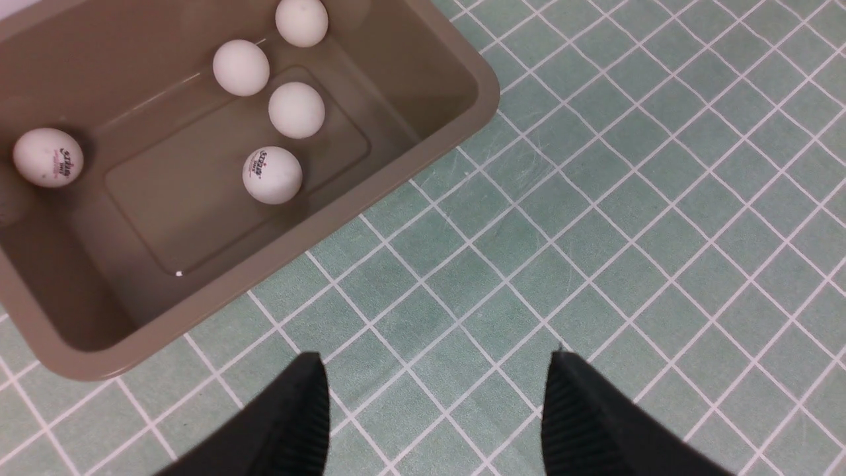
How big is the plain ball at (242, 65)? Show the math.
Actual size: about 4.0 cm
Opposite edges: (222, 86), (260, 49)
Size in pixels = sqrt((260 - 222)^2 + (86 - 49)^2) = 53 px
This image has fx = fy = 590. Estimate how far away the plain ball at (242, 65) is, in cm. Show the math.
Depth = focal length * actual size / size in pixels = 590 * 4.0 / 53 = 44.5 cm
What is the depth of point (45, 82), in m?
0.404
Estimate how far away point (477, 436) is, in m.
0.385
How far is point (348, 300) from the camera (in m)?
0.410
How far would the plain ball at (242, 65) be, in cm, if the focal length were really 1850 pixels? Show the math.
Depth = focal length * actual size / size in pixels = 1850 * 4.0 / 53 = 139.6 cm
